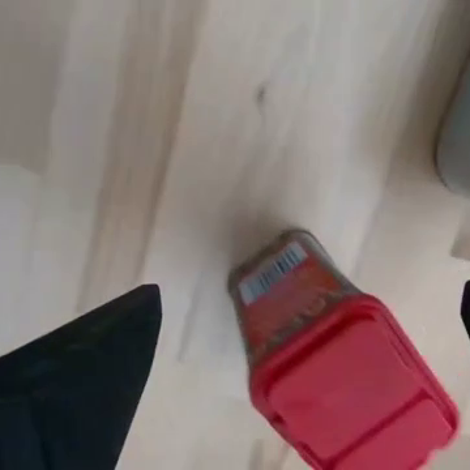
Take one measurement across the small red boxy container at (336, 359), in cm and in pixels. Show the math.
Physical size ≈ 4.7 cm
Opposite edges: (268, 419), (392, 313)
Size in pixels = √((392 − 268)² + (419 − 313)²) = 163 px
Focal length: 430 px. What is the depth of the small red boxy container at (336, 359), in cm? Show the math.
Depth = focal length × physical size / size in pixels = 430 × 4.7 / 163 = 12.4 cm
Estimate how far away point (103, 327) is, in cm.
7.9
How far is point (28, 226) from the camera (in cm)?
17.2
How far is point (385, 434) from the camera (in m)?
0.13
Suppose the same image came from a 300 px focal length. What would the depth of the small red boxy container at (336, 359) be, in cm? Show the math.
Depth = focal length × physical size / size in pixels = 300 × 4.7 / 163 = 8.7 cm
